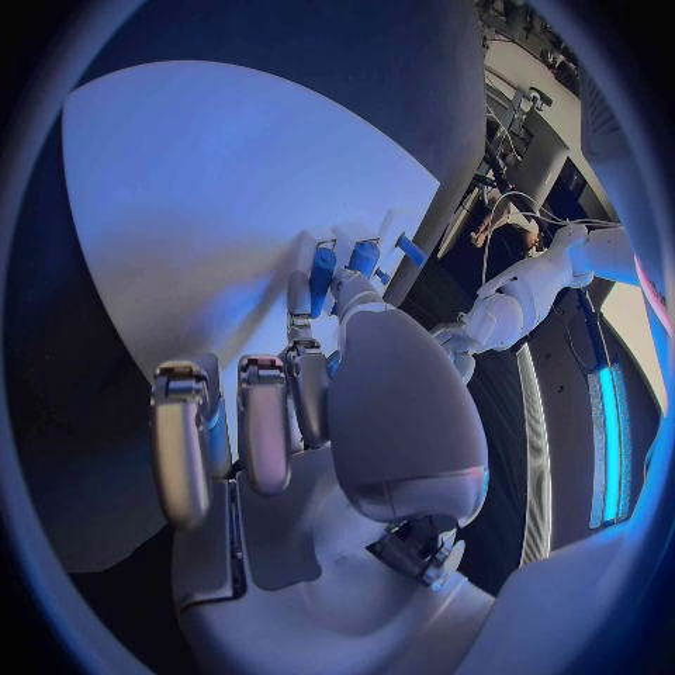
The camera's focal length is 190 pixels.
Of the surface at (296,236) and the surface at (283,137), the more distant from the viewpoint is the surface at (296,236).
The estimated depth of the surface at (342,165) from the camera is 9.8 centimeters.
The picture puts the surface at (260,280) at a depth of 10.9 centimeters.
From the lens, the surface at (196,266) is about 7.1 centimeters away.
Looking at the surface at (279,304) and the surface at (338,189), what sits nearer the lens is the surface at (338,189).
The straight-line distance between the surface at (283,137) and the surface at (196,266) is 6.0 centimeters.
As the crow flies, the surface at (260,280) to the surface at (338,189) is 6.8 centimeters.
